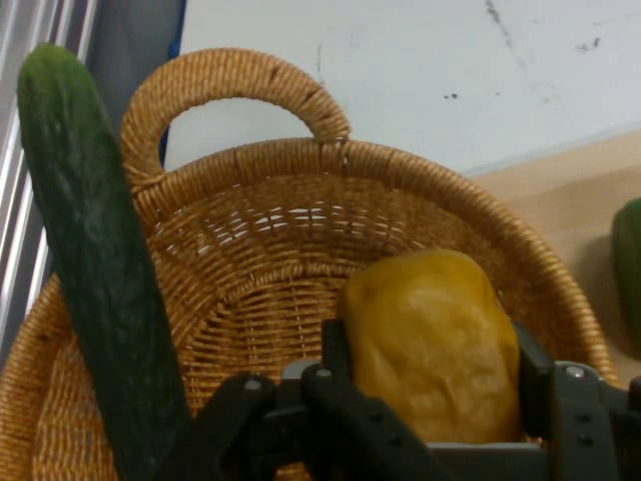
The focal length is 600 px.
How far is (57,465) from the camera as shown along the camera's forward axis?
28.3cm

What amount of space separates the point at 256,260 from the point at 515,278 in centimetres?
14.6

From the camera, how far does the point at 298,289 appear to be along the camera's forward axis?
1.114 feet

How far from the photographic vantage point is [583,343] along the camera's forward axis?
23.0 centimetres

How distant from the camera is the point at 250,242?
0.337 m

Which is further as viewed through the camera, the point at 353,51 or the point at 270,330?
the point at 353,51

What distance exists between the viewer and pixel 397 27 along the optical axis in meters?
0.393

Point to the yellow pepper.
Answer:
[434,345]

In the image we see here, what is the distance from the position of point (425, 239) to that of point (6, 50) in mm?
293

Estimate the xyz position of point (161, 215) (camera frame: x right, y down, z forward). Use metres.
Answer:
(-0.081, -0.012, 0.308)

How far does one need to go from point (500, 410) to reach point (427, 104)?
0.841 ft

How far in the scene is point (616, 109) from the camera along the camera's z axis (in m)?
0.342

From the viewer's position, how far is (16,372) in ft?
0.904

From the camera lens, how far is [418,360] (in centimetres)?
14.8

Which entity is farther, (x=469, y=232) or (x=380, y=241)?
(x=380, y=241)

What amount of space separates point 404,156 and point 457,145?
0.091 m

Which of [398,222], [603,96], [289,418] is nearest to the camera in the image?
[289,418]

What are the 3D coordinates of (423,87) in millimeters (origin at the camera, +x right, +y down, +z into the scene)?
(63, -94, 374)
